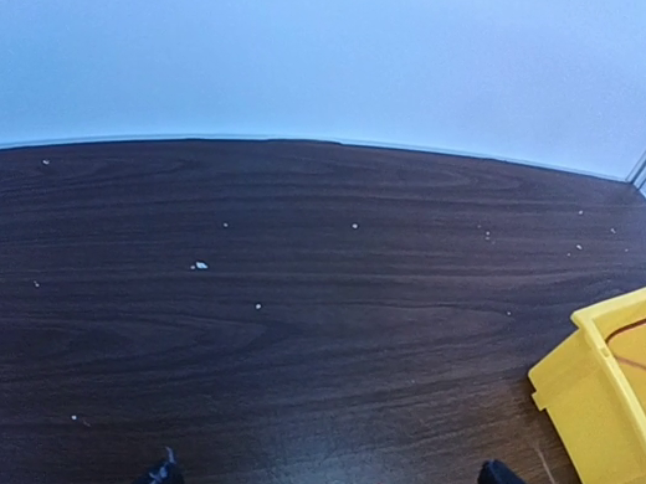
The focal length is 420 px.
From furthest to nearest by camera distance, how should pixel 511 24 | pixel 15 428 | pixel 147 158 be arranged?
pixel 511 24
pixel 147 158
pixel 15 428

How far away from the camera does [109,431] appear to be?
201 millimetres

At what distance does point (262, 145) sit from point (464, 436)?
331mm

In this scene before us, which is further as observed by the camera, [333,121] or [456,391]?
[333,121]

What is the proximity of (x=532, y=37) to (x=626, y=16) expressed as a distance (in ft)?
0.564

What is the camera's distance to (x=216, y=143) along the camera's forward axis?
1.363 ft

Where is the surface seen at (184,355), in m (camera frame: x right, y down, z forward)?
(-0.088, 0.071, 0.247)

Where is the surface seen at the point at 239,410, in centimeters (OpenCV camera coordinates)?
(-5.0, 9.9, 23.0)

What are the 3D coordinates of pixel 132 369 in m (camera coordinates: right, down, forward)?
(-0.118, 0.077, 0.232)

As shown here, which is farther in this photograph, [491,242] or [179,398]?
[491,242]

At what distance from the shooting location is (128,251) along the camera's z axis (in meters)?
0.295

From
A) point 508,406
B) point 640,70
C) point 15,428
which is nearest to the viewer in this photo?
point 15,428

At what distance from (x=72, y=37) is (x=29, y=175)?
141 millimetres

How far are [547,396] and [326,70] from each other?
14.74 inches

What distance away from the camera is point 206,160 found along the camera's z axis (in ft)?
1.287

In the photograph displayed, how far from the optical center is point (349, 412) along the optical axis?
242 millimetres

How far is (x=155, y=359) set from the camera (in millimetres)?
241

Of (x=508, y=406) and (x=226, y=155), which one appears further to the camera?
(x=226, y=155)

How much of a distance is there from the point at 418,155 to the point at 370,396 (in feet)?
1.032

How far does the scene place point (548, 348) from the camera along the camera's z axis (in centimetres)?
31.1

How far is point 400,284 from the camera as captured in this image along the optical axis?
32.7 centimetres

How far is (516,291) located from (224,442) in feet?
0.916

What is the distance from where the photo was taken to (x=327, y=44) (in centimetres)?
40.3
